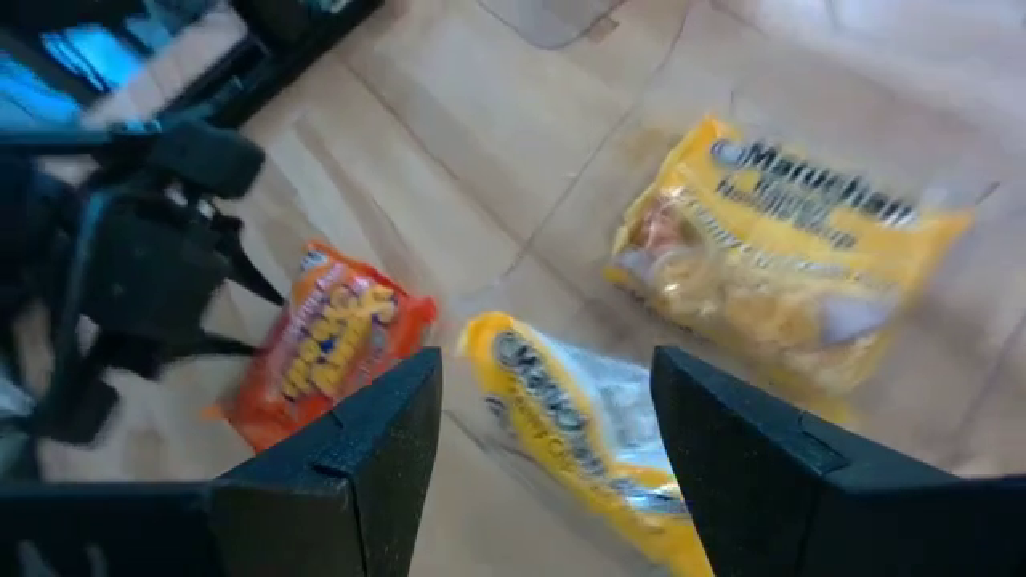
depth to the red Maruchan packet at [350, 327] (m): 0.307
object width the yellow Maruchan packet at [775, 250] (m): 0.131
